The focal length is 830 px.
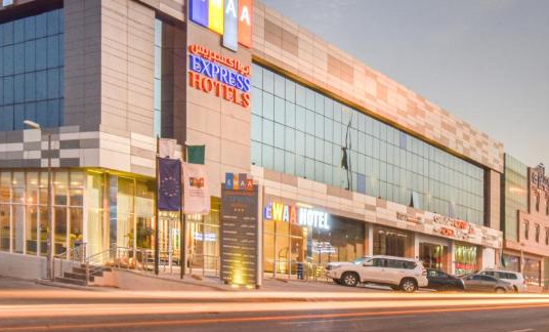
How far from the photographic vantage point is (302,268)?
173 feet

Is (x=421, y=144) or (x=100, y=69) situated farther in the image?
(x=421, y=144)

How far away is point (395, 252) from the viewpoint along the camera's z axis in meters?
73.5

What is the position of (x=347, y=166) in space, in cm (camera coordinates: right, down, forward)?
(568, 3, 6411)

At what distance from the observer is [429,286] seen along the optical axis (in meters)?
52.6

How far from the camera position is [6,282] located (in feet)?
116

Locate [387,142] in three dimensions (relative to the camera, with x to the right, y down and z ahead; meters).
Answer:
(9.82, -2.01, 71.69)

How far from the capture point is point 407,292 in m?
45.9

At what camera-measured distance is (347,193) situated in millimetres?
63282

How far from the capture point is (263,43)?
5127 centimetres

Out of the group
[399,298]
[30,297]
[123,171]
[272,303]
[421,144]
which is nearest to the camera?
[30,297]

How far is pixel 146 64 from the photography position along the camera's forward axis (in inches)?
1682

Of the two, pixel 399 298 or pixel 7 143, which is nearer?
pixel 399 298

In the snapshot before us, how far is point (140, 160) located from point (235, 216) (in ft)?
24.3

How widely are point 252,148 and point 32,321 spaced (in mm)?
35415

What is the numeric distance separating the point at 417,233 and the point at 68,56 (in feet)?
150

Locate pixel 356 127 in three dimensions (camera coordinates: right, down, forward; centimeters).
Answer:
(658, -307, 6593)

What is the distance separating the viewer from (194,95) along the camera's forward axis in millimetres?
44719

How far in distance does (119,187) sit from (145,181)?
78.0 inches

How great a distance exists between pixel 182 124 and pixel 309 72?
1535 cm

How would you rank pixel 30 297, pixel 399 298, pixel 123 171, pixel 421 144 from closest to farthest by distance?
1. pixel 30 297
2. pixel 399 298
3. pixel 123 171
4. pixel 421 144

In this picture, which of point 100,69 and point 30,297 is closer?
point 30,297

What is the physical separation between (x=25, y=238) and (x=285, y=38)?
2086 cm
